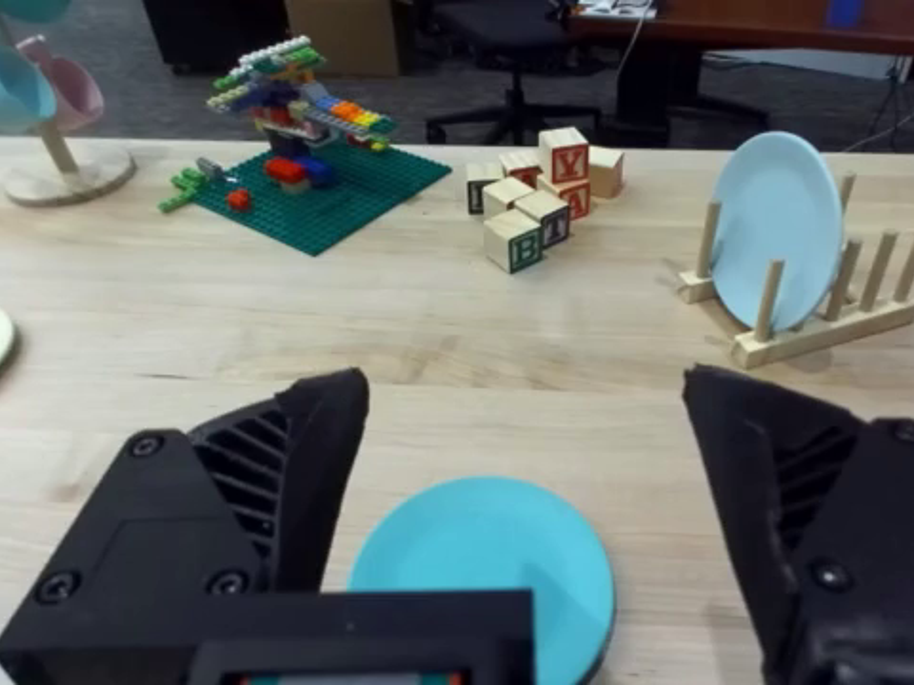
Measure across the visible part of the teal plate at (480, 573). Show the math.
True size ~ 11.4 cm
Edge pixels: (391, 511), (614, 623)
Size in the image = sqrt((614 - 391)**2 + (623 - 511)**2) = 250 px
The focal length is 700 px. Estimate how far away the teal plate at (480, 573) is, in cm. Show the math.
Distance = focal length * true size / size in the image = 700 * 11.4 / 250 = 31.9 cm
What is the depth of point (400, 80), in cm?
312.0
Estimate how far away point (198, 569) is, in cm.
11.1
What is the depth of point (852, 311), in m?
0.430
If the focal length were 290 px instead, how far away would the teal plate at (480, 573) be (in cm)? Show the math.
Distance = focal length * true size / size in the image = 290 * 11.4 / 250 = 13.2 cm
